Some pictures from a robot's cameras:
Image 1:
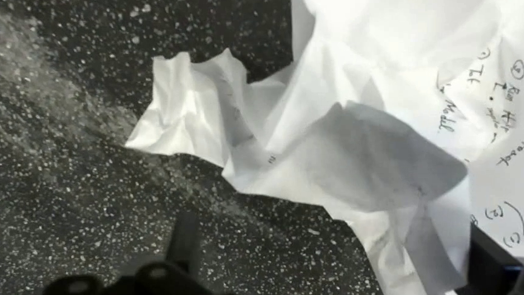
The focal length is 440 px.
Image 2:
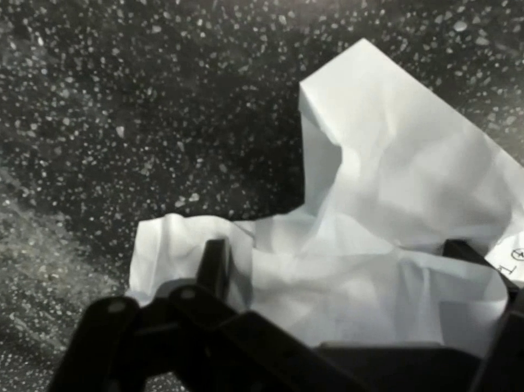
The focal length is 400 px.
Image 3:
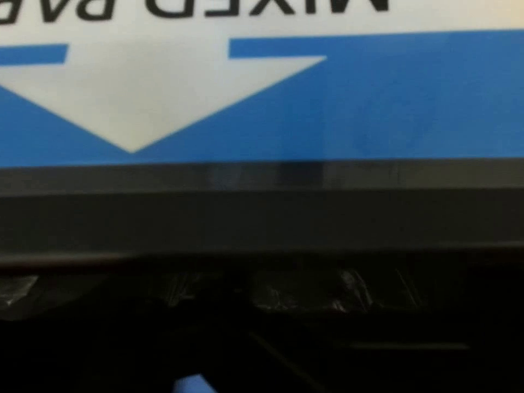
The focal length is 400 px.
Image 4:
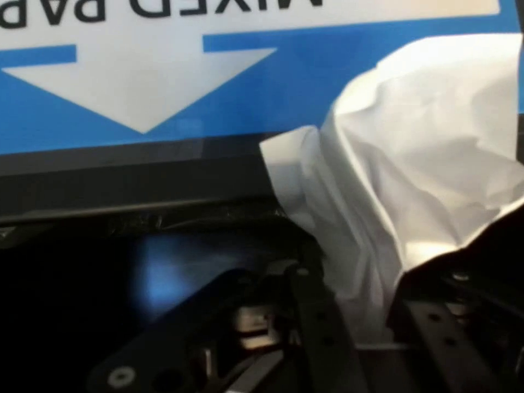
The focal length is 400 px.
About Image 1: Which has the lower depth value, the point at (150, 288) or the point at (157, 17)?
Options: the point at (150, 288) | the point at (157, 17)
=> the point at (150, 288)
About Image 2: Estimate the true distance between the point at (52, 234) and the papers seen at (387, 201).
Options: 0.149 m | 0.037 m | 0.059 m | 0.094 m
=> 0.149 m
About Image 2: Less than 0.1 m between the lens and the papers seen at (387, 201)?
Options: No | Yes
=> No
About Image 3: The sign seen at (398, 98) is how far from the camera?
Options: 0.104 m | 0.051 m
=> 0.104 m
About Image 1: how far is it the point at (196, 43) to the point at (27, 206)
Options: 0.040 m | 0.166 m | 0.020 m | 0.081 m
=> 0.166 m
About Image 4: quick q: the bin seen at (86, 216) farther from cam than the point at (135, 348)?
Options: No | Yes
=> Yes
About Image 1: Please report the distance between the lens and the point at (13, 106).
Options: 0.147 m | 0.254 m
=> 0.254 m
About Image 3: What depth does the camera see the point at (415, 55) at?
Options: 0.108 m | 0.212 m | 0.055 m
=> 0.108 m
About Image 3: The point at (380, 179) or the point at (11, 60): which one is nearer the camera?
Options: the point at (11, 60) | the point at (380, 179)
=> the point at (380, 179)
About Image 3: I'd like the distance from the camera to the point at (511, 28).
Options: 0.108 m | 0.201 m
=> 0.108 m
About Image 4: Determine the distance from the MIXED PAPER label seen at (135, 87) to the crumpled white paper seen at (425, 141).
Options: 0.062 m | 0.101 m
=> 0.101 m
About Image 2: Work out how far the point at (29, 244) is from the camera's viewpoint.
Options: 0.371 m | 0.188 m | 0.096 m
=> 0.188 m
